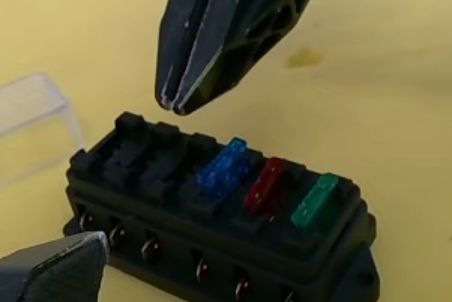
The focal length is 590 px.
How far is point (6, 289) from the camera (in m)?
0.072
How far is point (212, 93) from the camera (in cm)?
15.2
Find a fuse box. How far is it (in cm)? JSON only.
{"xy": [219, 227], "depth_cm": 15.6}
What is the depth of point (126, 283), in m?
0.183
